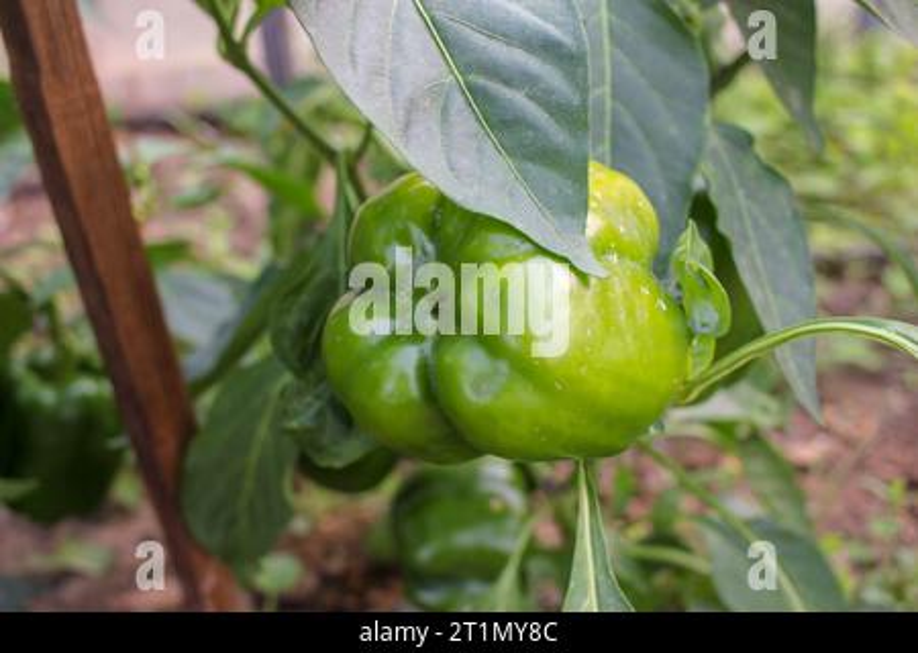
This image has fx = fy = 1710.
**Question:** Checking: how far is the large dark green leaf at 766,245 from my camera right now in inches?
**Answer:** 21

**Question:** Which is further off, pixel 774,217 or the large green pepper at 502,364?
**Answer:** pixel 774,217

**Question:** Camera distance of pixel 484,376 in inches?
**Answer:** 17

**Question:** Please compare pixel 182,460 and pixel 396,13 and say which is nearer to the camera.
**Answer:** pixel 396,13

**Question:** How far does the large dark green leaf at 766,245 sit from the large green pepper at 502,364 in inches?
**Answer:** 5

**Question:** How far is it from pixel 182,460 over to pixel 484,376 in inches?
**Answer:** 8

